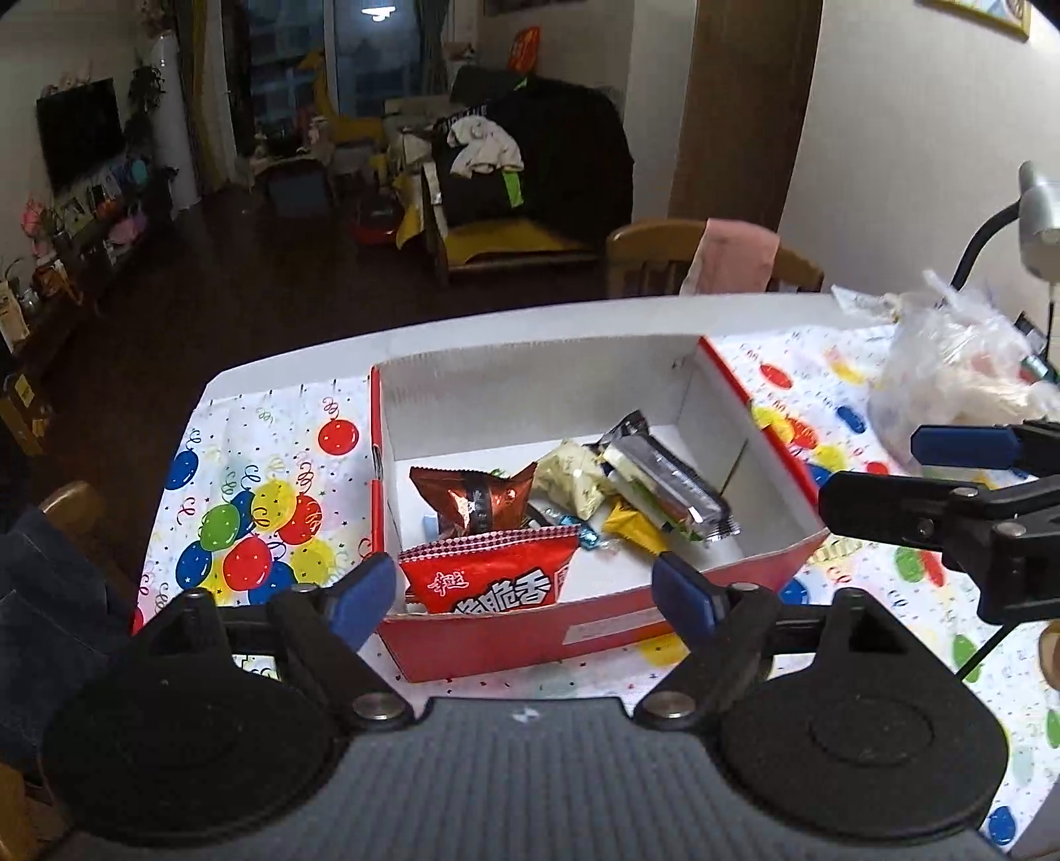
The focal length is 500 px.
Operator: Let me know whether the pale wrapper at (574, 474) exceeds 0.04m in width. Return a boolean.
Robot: True
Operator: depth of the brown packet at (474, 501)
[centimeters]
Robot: 30.5
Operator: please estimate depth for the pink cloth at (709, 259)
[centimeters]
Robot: 85.4
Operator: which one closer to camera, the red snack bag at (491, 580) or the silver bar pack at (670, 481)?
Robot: red snack bag
